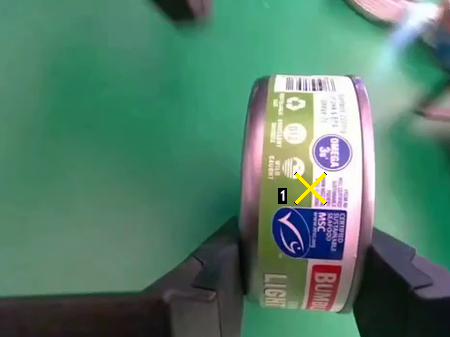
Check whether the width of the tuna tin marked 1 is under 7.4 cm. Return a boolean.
True
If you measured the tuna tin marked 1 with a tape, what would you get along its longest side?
I make the tuna tin marked 1 about 7.1 cm.
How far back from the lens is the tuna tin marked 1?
About 8.0 cm.
